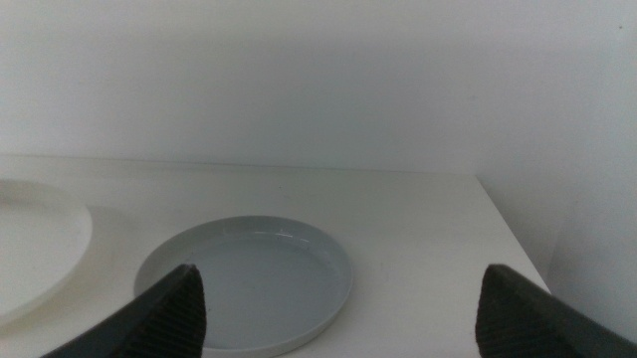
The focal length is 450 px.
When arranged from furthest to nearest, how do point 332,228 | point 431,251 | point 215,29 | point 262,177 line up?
1. point 262,177
2. point 215,29
3. point 332,228
4. point 431,251

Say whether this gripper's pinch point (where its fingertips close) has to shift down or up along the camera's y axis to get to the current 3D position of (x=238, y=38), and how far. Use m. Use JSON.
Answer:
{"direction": "up", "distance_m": 0.217}

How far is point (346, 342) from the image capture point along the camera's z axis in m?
0.346

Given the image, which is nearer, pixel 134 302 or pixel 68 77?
pixel 134 302

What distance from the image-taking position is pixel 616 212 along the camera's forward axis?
1.817 ft

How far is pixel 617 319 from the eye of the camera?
0.536 m

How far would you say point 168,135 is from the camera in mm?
646

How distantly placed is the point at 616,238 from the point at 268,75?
0.483m

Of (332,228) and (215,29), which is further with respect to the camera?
(215,29)

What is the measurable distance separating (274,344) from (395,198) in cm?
31.1

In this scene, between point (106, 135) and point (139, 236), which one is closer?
point (139, 236)

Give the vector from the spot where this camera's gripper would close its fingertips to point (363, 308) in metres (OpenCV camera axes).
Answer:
(0.037, 0.076, 0.264)

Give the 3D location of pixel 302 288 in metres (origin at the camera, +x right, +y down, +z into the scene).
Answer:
(-0.009, 0.096, 0.401)

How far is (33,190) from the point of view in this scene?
1.768ft

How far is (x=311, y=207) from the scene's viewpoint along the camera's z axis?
21.70 inches

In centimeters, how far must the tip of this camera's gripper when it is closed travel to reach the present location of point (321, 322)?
23.5

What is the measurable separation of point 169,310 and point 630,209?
23.40 inches

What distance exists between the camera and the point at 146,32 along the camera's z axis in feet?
1.919

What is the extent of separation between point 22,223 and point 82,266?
0.119 m

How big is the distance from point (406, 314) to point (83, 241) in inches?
12.68

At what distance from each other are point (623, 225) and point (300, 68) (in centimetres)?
44.3

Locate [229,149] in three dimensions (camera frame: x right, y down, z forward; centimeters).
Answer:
(-12.0, -4.6, 65.2)

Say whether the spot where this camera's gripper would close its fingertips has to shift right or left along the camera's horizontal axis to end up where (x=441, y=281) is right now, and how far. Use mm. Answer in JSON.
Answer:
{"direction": "right", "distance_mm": 115}

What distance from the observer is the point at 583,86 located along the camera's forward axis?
0.594 metres

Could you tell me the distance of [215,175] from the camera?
2.054ft

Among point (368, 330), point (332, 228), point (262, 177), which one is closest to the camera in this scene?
point (368, 330)

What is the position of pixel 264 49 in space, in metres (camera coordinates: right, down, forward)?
(-0.062, -0.173, 0.588)
